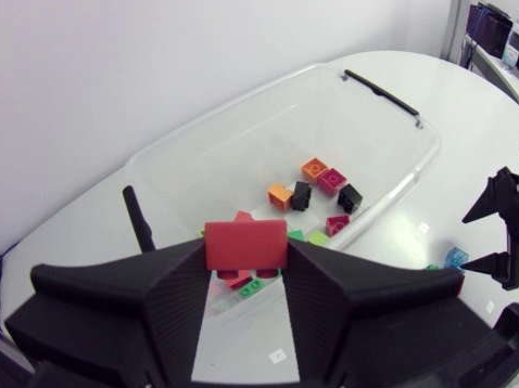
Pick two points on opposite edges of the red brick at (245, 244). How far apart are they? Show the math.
True size ~ 2.1 cm
Endpoints: (245, 219), (246, 270)
Apparent size = sqrt((246 - 245)**2 + (270 - 219)**2) = 51 px
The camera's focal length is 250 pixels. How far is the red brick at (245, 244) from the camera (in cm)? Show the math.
Distance = focal length * true size / apparent size = 250 * 2.1 / 51 = 10.3 cm
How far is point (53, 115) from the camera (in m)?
0.345
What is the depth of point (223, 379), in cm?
23.3
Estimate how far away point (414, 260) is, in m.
0.279
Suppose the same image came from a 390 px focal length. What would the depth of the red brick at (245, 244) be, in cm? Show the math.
Distance = focal length * true size / apparent size = 390 * 2.1 / 51 = 16.1 cm
